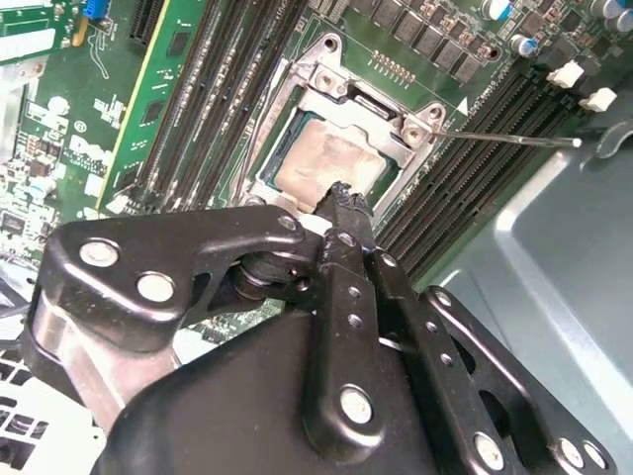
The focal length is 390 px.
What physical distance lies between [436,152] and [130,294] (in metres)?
0.161

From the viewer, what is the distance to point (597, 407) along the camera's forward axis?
0.128 meters

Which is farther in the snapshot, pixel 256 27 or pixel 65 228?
pixel 256 27

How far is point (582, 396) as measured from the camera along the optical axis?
0.134m

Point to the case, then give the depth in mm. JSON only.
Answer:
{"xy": [554, 257], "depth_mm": 171}

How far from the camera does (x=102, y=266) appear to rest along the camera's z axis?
6.6 cm

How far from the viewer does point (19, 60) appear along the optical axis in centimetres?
12.4

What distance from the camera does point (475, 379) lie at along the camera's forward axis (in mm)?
100

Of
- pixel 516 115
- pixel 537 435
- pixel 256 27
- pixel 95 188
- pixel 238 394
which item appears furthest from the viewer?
pixel 95 188

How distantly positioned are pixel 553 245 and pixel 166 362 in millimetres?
171

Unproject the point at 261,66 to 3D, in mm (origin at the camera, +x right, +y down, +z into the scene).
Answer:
(-22, -72, 166)

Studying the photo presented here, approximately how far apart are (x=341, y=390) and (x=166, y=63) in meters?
0.137

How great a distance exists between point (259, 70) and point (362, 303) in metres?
0.120

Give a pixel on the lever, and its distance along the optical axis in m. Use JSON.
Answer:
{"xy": [504, 139], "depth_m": 0.137}

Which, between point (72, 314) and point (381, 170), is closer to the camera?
point (72, 314)

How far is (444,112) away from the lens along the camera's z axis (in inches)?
6.96

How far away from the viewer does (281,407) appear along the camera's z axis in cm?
6.3

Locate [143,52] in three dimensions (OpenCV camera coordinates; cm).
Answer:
(-7.2, -7.7, 16.4)

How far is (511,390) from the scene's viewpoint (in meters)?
0.095
